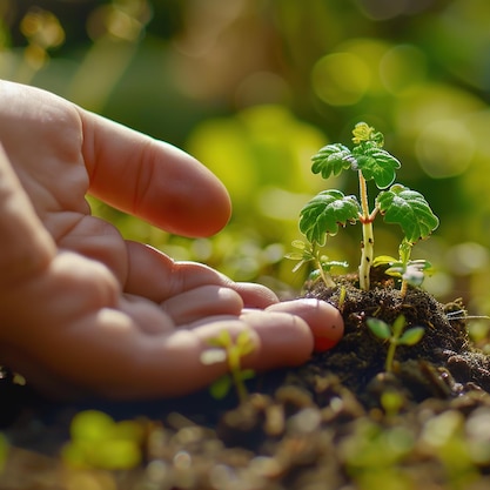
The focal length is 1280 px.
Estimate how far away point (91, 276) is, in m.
0.440
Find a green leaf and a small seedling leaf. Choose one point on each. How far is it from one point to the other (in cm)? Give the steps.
Green leaf: at (408, 212), depth ≈ 48.2 cm
Small seedling leaf: at (327, 215), depth ≈ 48.6 cm
Difference in the image plane ≈ 3.1 cm
Depth difference = 48.6 - 48.2 = 0.4 cm
Total distance = sqrt(difference in the image plane^2 + depth difference^2) = sqrt(3.1^2 + 0.4^2) = 3.1 cm
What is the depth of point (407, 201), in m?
0.487
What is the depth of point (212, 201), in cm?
52.3
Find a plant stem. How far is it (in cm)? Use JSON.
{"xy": [366, 236], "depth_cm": 50.6}
